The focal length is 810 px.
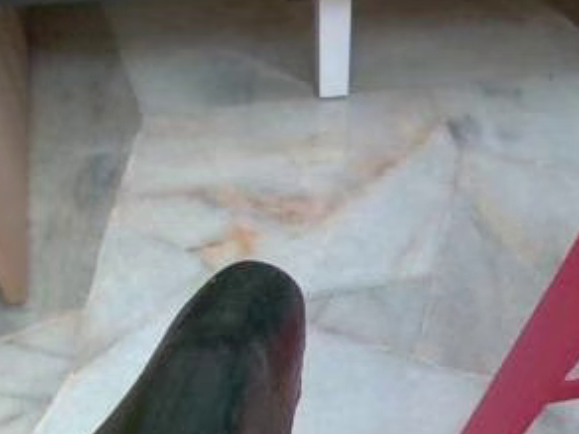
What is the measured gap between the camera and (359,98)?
1048 mm

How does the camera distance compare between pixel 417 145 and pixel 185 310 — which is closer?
pixel 185 310

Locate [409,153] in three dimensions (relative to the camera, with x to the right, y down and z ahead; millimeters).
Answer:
(146, -76, 979)

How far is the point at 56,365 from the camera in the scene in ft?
2.569

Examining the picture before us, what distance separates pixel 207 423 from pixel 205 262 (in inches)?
31.63

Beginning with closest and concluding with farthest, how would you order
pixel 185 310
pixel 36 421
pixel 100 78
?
1. pixel 185 310
2. pixel 36 421
3. pixel 100 78

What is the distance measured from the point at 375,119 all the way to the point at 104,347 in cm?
43.7

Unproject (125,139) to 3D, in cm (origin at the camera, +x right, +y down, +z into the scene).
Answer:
(-18.9, -8.9, 99.3)

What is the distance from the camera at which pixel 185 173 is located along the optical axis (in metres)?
0.955

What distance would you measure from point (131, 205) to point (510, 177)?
0.437m

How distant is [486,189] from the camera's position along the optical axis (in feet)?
3.073

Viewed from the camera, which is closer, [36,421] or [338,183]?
[36,421]

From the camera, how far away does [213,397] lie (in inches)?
2.73

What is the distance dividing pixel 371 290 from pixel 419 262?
0.214ft

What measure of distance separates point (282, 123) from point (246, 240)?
0.194m

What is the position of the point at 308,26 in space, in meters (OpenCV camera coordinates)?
(0.028, -0.264, 1.153)

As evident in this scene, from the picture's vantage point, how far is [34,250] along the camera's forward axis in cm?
87.7

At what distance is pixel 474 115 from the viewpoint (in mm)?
1026

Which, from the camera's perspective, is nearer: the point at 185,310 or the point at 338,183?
the point at 185,310

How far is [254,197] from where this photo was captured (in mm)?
931

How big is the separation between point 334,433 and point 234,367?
2.229ft

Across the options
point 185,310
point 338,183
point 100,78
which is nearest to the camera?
point 185,310

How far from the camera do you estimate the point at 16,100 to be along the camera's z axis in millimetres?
946
